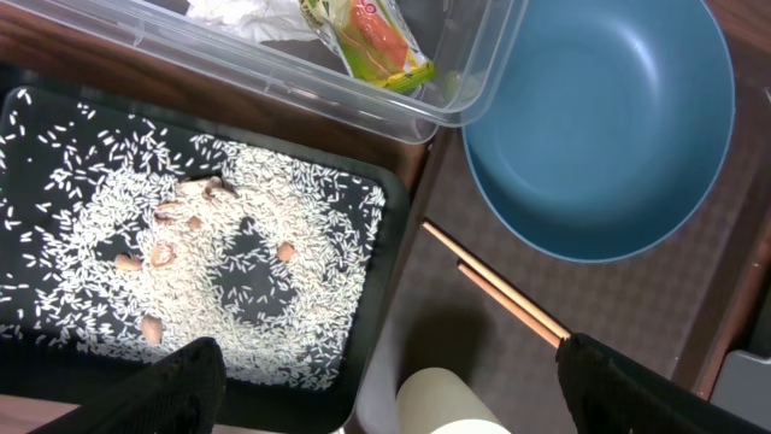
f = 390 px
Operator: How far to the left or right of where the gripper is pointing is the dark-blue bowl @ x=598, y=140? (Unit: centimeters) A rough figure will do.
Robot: right: 17 cm
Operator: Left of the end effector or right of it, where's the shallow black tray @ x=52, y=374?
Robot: left
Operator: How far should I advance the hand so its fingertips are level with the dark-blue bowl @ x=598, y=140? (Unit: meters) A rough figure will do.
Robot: 0.24 m
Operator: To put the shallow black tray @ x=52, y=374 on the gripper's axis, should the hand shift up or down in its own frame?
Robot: down
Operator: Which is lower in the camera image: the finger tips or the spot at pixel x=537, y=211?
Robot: the finger tips
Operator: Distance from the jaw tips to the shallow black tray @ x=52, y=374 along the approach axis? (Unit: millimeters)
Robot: 112 mm
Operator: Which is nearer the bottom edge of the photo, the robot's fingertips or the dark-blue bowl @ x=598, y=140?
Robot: the robot's fingertips
